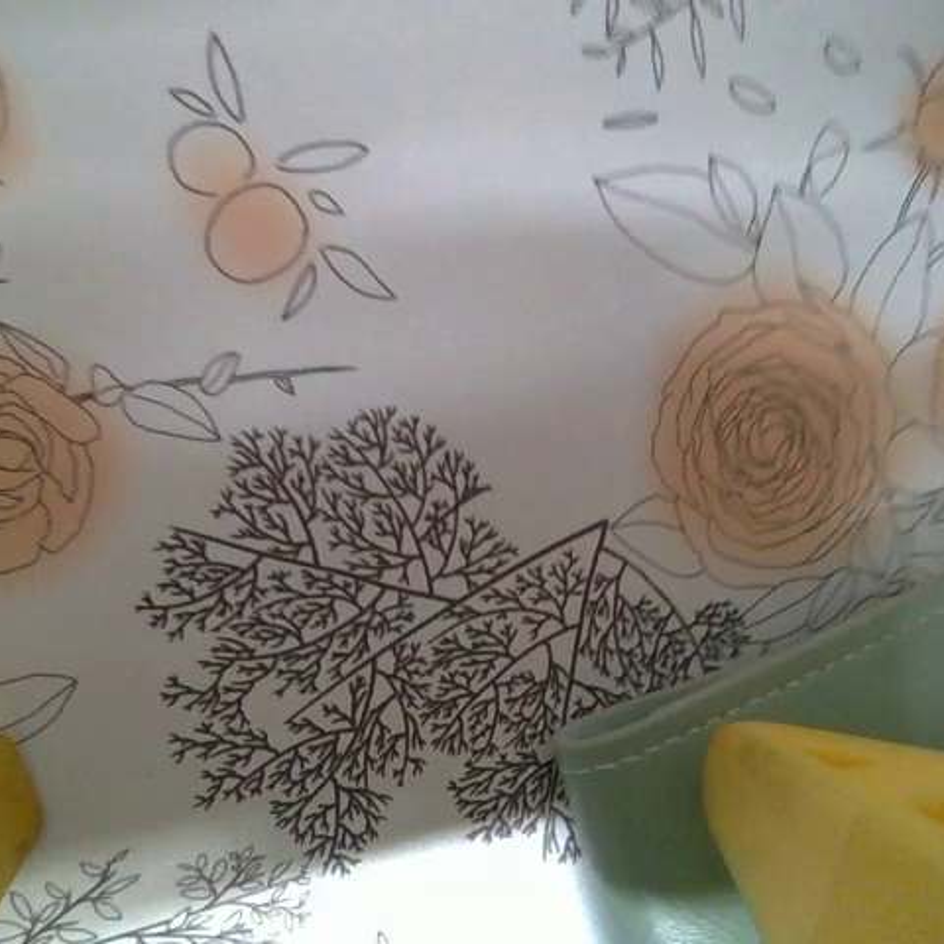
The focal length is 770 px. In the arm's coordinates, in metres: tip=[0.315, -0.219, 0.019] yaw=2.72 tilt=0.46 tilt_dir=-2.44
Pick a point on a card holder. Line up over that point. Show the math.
Card holder: pixel (876, 681)
Where the gripper would land: (371, 733)
Offset right in the image ≈ 0.065 m
Offset up in the image ≈ 0.005 m
Image right, in the arm's axes = (cos(yaw), sin(yaw)) = (cos(2.72), sin(2.72)) = (-0.912, 0.409)
Image up, in the arm's axes = (-sin(yaw), cos(yaw)) = (-0.409, -0.912)
Move = offset right × image right + offset up × image up = 0.065 × (-0.912, 0.409) + 0.005 × (-0.409, -0.912) = (-0.061, 0.022) m
Target = tip + move = (0.315, -0.219) + (-0.061, 0.022) = (0.254, -0.197) m
Distance to move = √((-0.061)² + 0.022²) = 0.065 m
Lined up before moving (within 0.02 m)? 0.065 ≥ 0.02, so no
